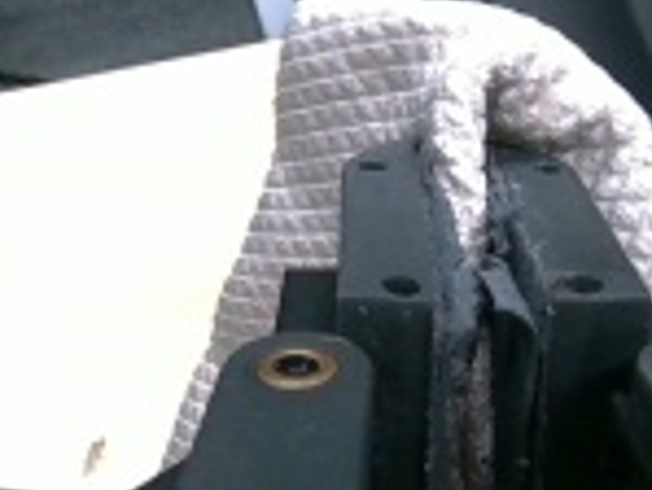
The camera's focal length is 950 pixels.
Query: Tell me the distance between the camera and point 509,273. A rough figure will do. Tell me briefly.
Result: Looks like 0.09 m.
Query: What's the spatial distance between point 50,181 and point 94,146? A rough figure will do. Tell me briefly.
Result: Approximately 0.03 m.
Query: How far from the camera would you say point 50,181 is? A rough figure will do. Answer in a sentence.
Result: The camera is 0.43 m from point 50,181.
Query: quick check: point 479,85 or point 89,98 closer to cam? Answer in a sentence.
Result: Point 479,85 is closer to the camera.
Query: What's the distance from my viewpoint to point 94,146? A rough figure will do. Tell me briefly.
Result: Approximately 0.44 m.
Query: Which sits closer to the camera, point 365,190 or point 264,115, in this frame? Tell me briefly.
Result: Should be point 365,190.
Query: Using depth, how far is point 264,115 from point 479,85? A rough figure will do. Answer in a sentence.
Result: They're about 0.35 m apart.
